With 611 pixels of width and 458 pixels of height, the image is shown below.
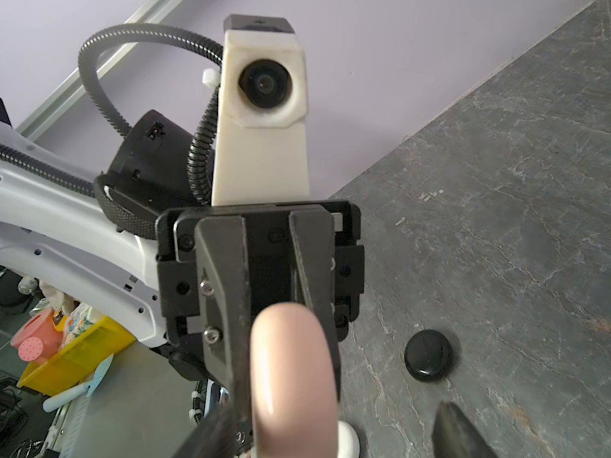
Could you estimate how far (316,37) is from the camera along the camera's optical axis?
0.588 m

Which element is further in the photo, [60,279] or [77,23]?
[77,23]

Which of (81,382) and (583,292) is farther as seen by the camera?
(81,382)

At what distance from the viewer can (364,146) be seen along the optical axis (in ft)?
2.238

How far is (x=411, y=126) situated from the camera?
673 millimetres

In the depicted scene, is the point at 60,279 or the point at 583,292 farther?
the point at 60,279

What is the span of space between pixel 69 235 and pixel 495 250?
0.416 metres

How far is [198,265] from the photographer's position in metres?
0.165

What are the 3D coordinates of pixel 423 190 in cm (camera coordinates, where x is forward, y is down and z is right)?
(53.8, -5.4, 17.5)

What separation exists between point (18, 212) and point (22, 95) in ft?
1.318

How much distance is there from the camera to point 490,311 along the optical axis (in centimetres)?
37.0

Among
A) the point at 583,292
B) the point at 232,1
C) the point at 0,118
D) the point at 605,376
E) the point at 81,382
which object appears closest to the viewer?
the point at 605,376

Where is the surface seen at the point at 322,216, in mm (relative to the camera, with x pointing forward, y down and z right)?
(176, -6, 9)

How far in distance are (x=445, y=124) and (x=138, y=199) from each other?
50.6 cm

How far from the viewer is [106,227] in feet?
1.051

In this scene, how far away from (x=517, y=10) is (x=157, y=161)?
25.13 inches

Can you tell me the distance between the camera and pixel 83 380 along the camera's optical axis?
859 mm

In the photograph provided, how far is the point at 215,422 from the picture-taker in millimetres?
85

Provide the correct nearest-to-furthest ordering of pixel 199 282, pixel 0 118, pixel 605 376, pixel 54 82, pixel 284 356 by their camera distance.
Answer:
pixel 284 356, pixel 199 282, pixel 605 376, pixel 0 118, pixel 54 82

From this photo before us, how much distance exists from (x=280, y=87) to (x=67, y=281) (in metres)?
0.344

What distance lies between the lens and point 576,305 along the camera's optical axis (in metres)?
0.322

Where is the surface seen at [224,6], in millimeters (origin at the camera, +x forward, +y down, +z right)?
(558, -313, -119)

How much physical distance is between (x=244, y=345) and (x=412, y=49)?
0.612 meters
